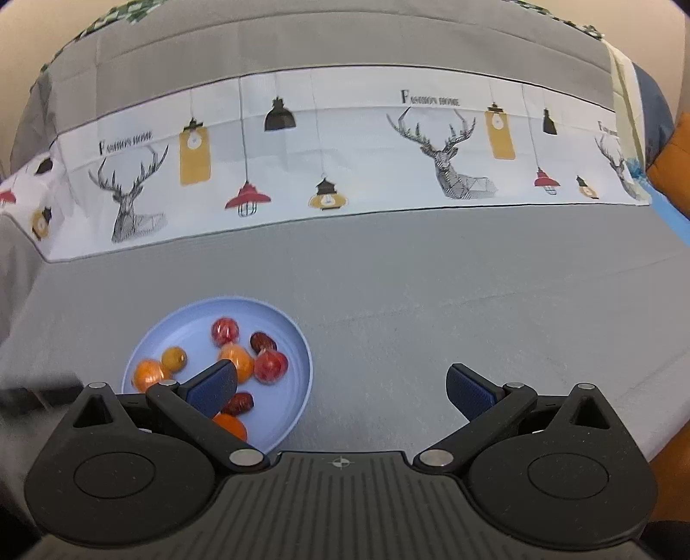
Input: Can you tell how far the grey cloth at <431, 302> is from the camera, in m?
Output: Looks like 0.374 m.
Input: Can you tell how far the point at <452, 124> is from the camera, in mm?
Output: Approximately 556 mm.
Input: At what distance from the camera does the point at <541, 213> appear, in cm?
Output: Somewhere near 52.2 cm.
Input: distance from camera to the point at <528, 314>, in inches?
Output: Looks like 13.9 in.
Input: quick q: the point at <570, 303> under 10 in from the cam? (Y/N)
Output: N
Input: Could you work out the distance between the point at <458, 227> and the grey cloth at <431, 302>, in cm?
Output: Roughly 17.6 cm.
